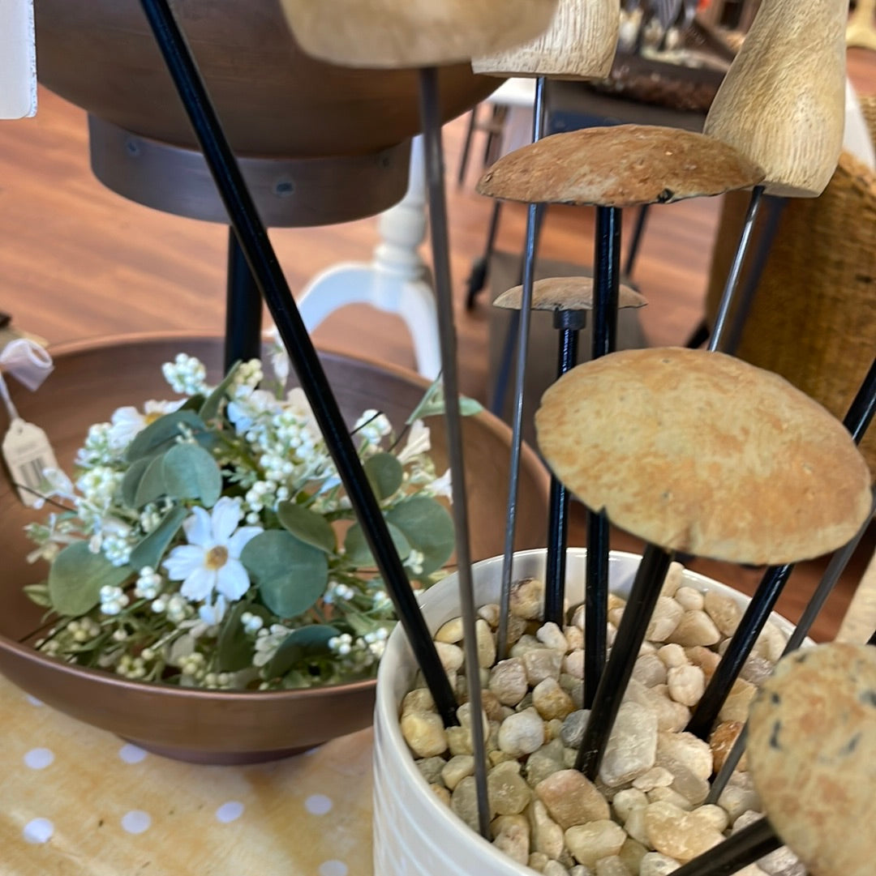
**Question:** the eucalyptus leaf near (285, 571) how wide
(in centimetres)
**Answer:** 4.3 cm

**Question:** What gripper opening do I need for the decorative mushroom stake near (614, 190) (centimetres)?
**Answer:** 8.5 cm

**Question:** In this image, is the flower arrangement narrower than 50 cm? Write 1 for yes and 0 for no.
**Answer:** 1

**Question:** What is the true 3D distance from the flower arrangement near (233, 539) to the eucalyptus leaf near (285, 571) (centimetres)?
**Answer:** 3.2 cm

